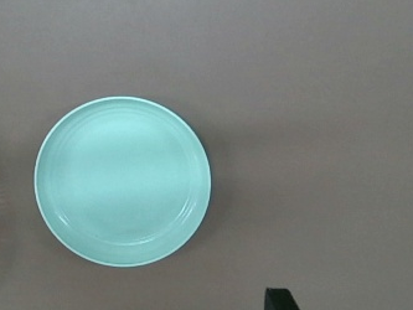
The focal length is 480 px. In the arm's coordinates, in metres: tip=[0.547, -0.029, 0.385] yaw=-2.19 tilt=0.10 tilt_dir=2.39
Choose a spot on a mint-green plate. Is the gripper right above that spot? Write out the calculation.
Mint-green plate: at (122, 181)
Where the gripper would land: (149, 110)
Gap right in the picture ≈ -0.034 m
Gap up in the picture ≈ -0.085 m
Picture right, in the arm's axes = (cos(yaw), sin(yaw)) = (cos(-2.19), sin(-2.19)) = (-0.580, -0.814)
Picture up, in the arm's axes = (-sin(yaw), cos(yaw)) = (0.814, -0.580)
Move = gap right × picture right + gap up × picture up = -0.034 × (-0.580, -0.814) + (-0.085) × (0.814, -0.580) = (-0.049, 0.077) m
Goal = tip + move = (0.547, -0.029) + (-0.049, 0.077) = (0.498, 0.048) m
Distance to move = √((-0.049)² + 0.077²) = 0.091 m
Lined up (within 0.02 m)? 0.091 ≥ 0.02, so no
